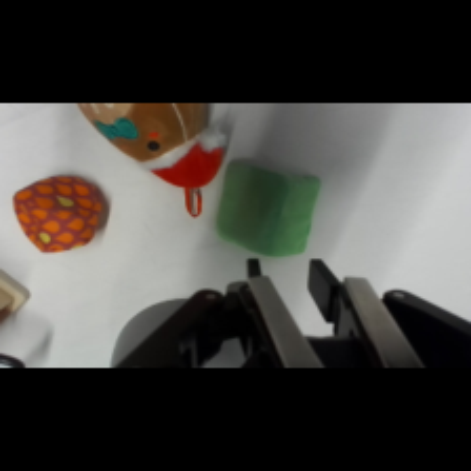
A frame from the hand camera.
> Hey, how wide's the green triangle, in cm?
9.3 cm.
> distance camera the ball
I need it in cm.
21.3 cm.
> Is it the green triangle or the red-and-tan toy that's farther from the camera?
The green triangle.
